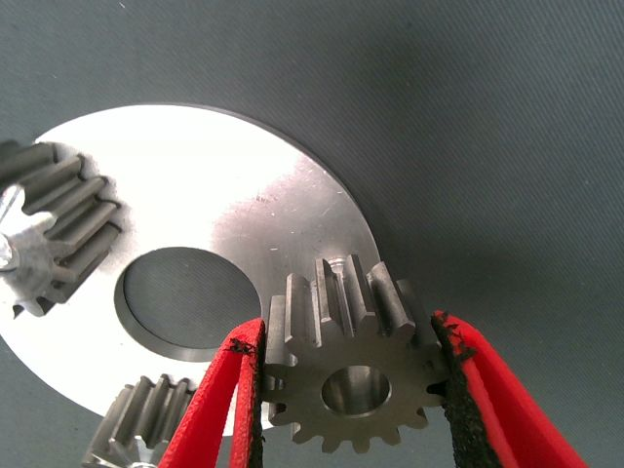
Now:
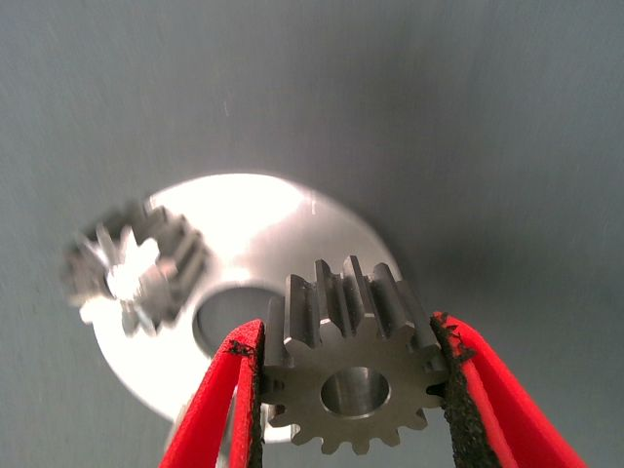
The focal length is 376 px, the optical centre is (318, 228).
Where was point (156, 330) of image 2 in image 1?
[43, 308]
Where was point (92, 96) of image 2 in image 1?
out of view
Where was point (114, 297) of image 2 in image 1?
out of view
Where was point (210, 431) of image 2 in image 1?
on the gripper
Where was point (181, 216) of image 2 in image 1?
[80, 156]
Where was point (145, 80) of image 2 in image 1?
out of view
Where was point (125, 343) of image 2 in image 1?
[37, 327]
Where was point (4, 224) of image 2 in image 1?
out of view
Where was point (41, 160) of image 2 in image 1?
out of view
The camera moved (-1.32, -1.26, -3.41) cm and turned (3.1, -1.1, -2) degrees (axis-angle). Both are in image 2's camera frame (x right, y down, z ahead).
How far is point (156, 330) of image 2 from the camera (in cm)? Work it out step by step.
In image 1: (43, 308)
Lens distortion: small
Corrected for the turn = (43, 308) rotated by (-3.1, 1.1, 2) degrees = (48, 319)
Shift in x = 48 - 156 = -108 px
Pixels from centre = 48 - 318 = -270 px
Depth = (focal length * move right - pixels from centre * move ahead) / shift = (376 * (-1.32) - (-270) * (-3.41)) / (-108) = (-496.32 - 920.7) / (-108) = -1417.02 / (-108) = 13.1 cm
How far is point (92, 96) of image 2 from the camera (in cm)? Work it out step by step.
In image 1: out of view, so can't triangulate
Depth by eye ≈ 13.3 cm
